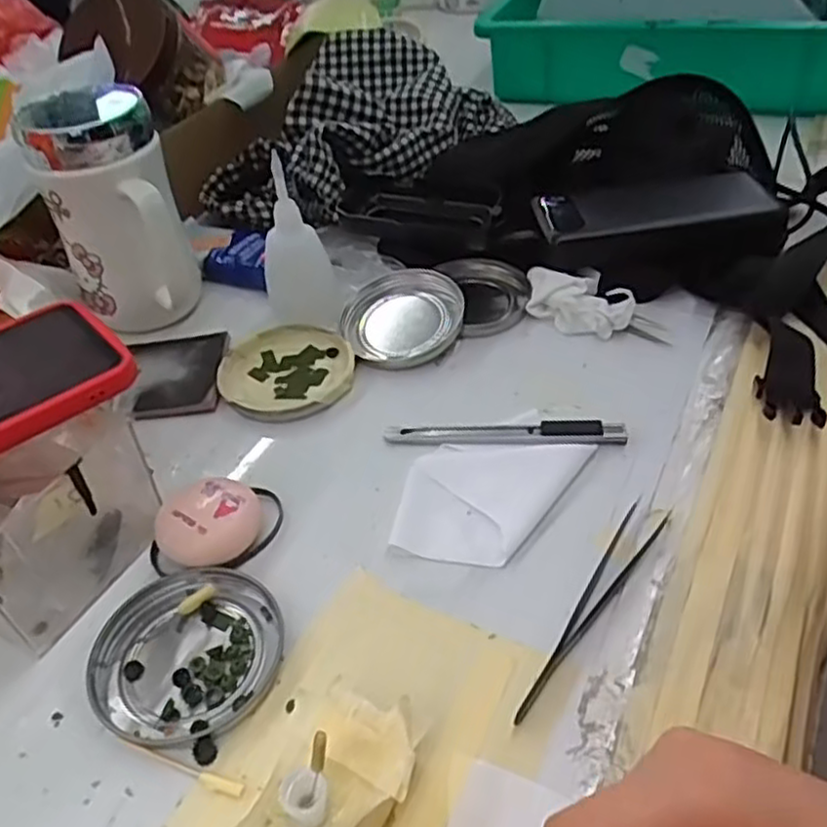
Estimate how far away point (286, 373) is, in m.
0.444
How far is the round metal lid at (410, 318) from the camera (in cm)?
47.2
